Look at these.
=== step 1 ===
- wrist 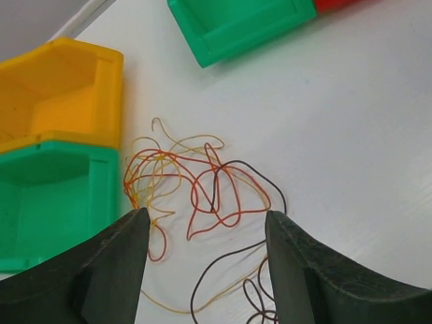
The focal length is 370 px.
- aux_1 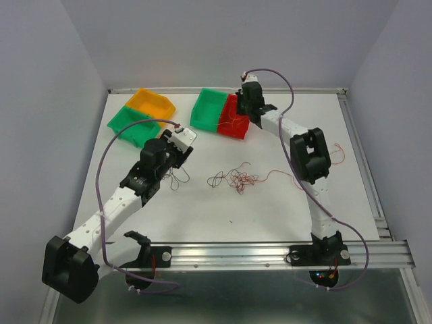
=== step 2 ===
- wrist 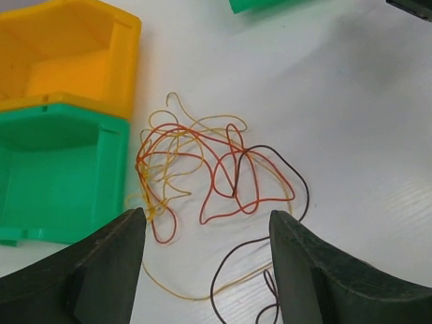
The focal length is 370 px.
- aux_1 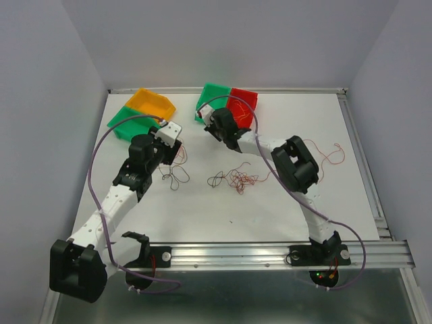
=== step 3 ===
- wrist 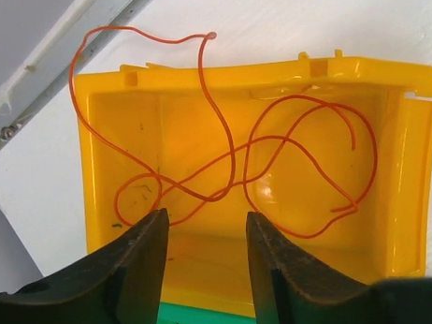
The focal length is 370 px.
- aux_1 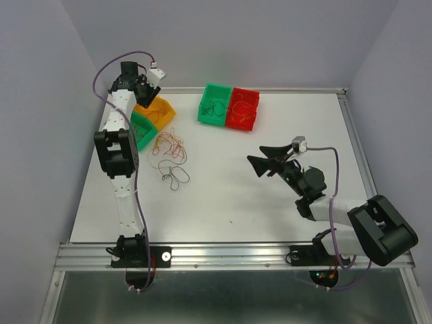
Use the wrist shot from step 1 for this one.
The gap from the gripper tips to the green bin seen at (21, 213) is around 38.9 centimetres.
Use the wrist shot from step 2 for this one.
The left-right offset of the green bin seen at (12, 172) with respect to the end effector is 23.4 centimetres to the left.
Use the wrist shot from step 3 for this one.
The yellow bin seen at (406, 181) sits 10.3 centimetres from the gripper's fingertips.
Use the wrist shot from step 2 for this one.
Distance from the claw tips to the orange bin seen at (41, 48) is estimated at 38.7 centimetres.
